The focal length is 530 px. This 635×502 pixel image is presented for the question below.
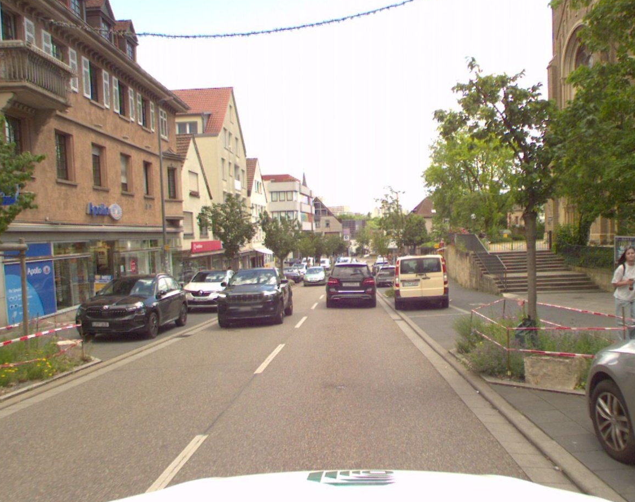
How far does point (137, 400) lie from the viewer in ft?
21.7

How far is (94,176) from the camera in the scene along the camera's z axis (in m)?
20.5

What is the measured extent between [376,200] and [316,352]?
17767 millimetres

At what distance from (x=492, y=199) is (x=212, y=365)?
4339 centimetres

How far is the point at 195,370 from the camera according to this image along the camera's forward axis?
843 centimetres

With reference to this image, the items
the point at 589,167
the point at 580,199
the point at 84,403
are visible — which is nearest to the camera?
the point at 84,403

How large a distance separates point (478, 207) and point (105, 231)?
36.9 m

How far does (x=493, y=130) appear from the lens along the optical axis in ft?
25.2

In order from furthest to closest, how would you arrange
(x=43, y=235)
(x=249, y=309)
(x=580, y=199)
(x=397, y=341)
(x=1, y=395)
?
(x=580, y=199), (x=43, y=235), (x=249, y=309), (x=397, y=341), (x=1, y=395)

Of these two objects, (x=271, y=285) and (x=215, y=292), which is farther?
(x=215, y=292)

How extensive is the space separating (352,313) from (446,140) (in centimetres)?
1024

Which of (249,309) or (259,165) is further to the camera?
(259,165)

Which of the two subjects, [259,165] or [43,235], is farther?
[259,165]

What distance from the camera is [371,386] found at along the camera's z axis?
22.5ft

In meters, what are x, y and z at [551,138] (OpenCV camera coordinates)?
(3.38, -1.59, 7.52)

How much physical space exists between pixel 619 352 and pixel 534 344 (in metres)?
3.91

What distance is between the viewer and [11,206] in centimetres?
840

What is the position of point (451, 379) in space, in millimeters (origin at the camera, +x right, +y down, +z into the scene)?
(1845, 1737, 7102)

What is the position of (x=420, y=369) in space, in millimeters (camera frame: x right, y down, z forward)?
(1548, 1750, 7738)

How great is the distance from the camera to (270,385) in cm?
698

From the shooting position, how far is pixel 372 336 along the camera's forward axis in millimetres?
11694

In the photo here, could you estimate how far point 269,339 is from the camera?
11.6 metres

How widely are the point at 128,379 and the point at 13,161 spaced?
4174 millimetres
